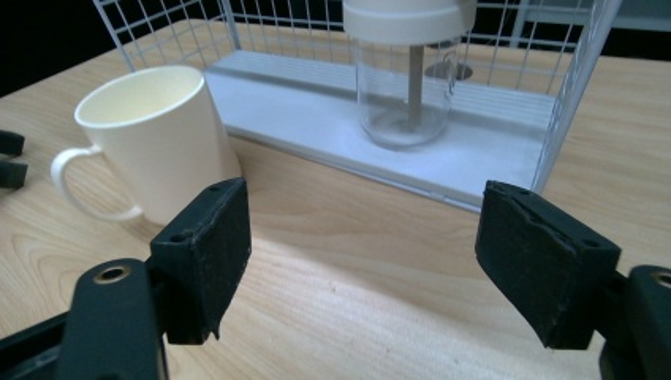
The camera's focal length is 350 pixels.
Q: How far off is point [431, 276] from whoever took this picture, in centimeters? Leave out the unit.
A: 20.3
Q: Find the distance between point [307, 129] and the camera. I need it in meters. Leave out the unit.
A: 0.305
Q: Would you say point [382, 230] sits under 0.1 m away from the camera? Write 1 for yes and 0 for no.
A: 0
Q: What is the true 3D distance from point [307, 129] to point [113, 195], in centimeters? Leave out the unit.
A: 17.7
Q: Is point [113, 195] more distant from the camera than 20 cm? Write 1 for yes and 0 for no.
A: 1
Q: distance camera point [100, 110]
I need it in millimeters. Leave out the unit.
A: 232
